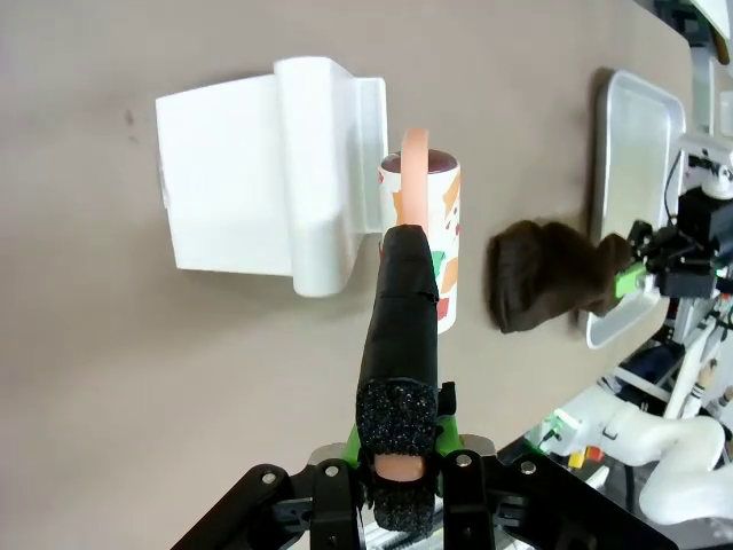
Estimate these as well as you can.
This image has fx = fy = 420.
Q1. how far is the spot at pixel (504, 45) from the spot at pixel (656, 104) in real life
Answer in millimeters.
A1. My estimate is 366 mm.

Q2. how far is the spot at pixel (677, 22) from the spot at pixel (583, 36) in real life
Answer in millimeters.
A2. My estimate is 3353 mm.

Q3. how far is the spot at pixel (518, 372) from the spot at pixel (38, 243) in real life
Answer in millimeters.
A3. My estimate is 485 mm.

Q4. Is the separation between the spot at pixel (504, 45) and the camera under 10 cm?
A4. no

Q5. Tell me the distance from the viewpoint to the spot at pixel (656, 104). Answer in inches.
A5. The depth is 19.0 in.

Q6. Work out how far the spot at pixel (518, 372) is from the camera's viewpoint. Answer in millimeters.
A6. The depth is 469 mm.

